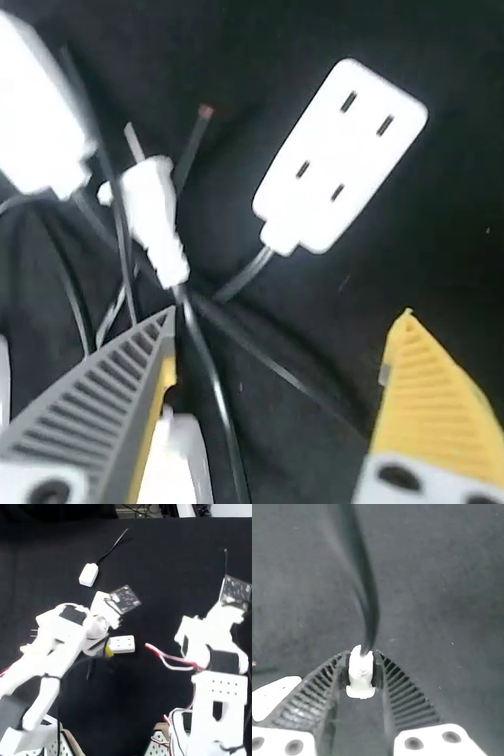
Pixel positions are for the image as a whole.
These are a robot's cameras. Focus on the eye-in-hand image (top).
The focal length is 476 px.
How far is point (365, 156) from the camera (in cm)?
13.5
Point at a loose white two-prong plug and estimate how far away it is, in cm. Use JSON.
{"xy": [147, 210], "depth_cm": 15.0}
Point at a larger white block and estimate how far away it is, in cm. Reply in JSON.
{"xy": [11, 100], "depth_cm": 14.5}
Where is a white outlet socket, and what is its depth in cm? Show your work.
Location: (337, 156)
Opposite edges: (274, 252), (388, 81)
Size in the image = √((388 - 274)² + (252 - 81)²) = 206 px
True size ≈ 5.7 cm
Distance = focal length · true size / size in the image = 476 · 5.7 / 206 = 13.2 cm
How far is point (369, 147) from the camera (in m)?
0.13
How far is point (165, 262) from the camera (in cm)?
15.1
